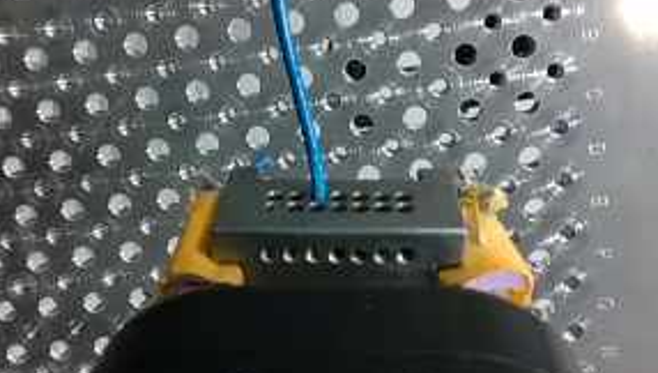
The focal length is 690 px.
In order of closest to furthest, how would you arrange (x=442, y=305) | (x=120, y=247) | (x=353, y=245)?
(x=442, y=305) < (x=353, y=245) < (x=120, y=247)

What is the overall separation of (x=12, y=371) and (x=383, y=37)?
0.211m

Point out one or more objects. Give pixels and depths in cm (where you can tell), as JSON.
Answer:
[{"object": "table", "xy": [24, 176], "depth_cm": 28.2}, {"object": "grey connector", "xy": [334, 219], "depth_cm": 11.8}, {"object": "blue cable", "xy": [291, 37]}]

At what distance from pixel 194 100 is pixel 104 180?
5.0cm

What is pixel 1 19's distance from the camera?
269 mm

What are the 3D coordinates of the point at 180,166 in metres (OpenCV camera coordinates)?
(-0.058, -0.008, 0.273)

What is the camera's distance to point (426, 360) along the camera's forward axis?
0.079m

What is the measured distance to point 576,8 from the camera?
25.5cm

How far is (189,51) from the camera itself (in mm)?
264

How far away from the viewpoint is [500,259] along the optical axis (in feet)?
0.385

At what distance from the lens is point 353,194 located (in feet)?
0.408

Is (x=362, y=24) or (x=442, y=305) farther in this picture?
(x=362, y=24)

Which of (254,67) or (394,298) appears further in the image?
(254,67)

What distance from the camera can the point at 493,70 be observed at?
0.259 m

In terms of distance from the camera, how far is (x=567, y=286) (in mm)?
286

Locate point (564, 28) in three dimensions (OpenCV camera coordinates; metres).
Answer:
(0.088, -0.059, 0.257)

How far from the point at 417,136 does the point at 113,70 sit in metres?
0.120

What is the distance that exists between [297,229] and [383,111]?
15.4 centimetres
